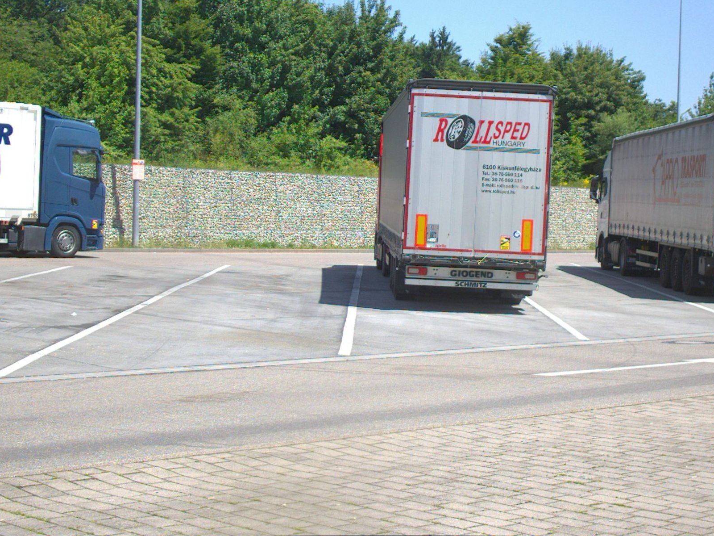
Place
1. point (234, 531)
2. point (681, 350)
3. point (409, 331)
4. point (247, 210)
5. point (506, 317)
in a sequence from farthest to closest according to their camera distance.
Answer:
point (247, 210) → point (506, 317) → point (409, 331) → point (681, 350) → point (234, 531)

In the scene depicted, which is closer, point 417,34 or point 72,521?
point 72,521

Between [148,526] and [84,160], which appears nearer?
[148,526]

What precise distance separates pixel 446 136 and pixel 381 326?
475 centimetres

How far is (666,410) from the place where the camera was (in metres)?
12.0

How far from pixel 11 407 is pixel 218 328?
9110mm

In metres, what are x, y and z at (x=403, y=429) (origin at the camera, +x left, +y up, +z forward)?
(-0.35, -1.20, 11.43)

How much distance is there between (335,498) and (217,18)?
5047 cm

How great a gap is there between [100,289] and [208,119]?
1023 inches

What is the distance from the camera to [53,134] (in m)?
40.7

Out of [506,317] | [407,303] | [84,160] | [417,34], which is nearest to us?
[506,317]

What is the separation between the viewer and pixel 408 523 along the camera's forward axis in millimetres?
7397

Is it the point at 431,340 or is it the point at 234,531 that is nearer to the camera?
the point at 234,531

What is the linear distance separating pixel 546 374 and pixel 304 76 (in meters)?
41.8

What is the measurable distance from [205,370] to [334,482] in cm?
856

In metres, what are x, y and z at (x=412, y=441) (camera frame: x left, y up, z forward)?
(-0.36, -1.12, 9.97)

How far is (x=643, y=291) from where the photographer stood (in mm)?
35040

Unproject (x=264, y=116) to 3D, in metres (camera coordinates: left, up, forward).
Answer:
(3.37, 5.49, 55.96)

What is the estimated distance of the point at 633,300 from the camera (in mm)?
31792

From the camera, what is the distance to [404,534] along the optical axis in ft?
23.5

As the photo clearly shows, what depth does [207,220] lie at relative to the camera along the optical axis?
166 feet

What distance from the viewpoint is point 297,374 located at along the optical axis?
16.4 m

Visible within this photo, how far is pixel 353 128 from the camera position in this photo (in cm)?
5979
